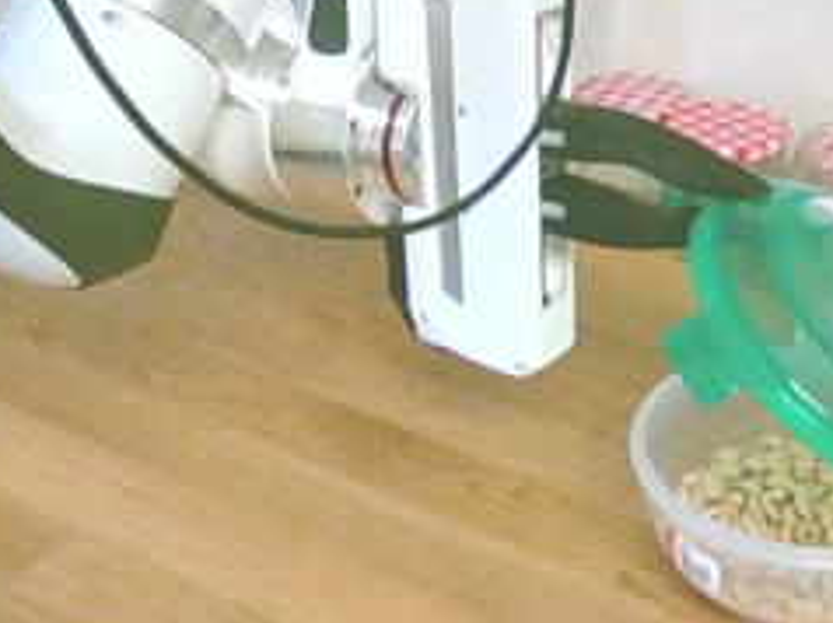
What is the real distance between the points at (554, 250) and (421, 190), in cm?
6.6
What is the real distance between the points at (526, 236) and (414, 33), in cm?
9.9
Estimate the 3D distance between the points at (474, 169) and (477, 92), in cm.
3.5
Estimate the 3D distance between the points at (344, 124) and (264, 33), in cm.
6.3
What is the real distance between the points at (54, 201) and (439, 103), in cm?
16.3
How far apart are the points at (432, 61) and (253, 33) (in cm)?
8.6
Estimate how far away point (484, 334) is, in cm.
61.9
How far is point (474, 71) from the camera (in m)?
0.567
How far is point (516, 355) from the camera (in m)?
0.613
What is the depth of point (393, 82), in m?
0.583
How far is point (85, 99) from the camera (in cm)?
53.9
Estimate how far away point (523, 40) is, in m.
0.550
